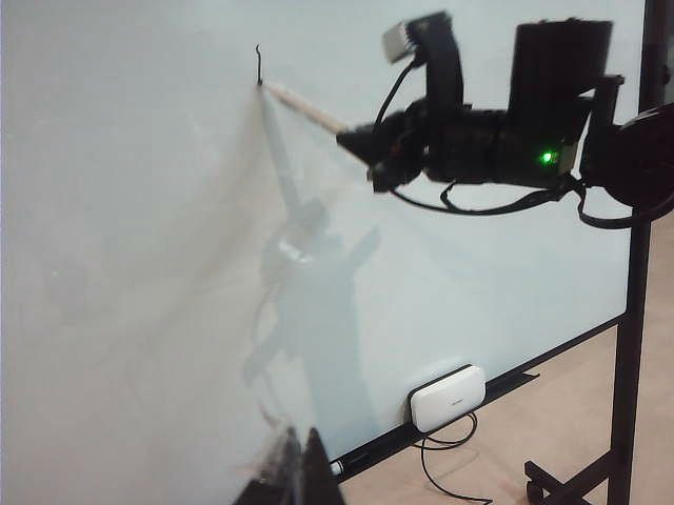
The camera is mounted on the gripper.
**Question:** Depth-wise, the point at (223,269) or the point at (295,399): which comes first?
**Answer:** Closer: the point at (223,269)

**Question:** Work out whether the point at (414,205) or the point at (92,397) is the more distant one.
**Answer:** My answer is the point at (414,205).

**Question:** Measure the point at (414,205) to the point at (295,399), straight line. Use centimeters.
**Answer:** Around 29.0 centimetres, point to point.

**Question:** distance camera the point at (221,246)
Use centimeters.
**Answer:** Depth: 51.2 centimetres.

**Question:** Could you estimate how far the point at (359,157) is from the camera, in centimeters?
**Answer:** I'd say 42.7 centimetres.

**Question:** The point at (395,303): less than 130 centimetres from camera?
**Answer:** Yes

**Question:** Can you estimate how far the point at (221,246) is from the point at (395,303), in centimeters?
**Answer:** Close to 25.2 centimetres.

